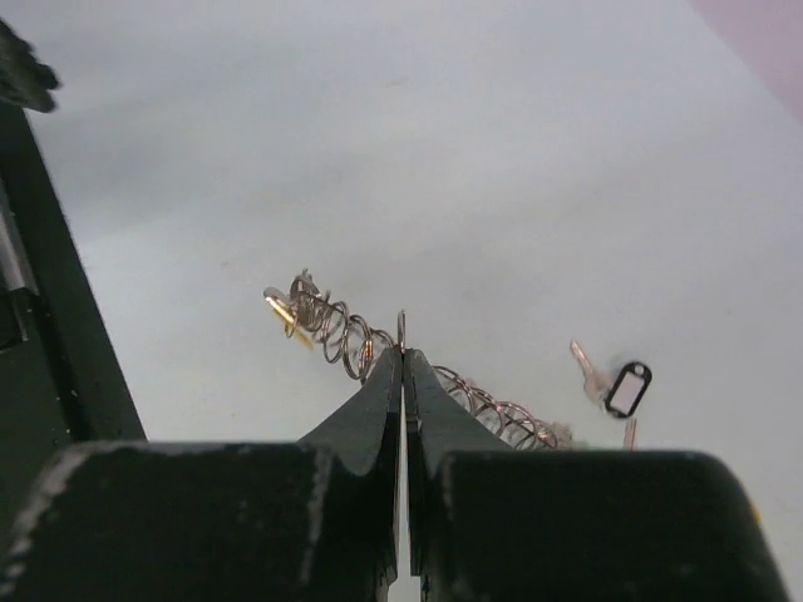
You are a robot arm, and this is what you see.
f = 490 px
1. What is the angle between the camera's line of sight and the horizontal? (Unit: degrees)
Approximately 68°
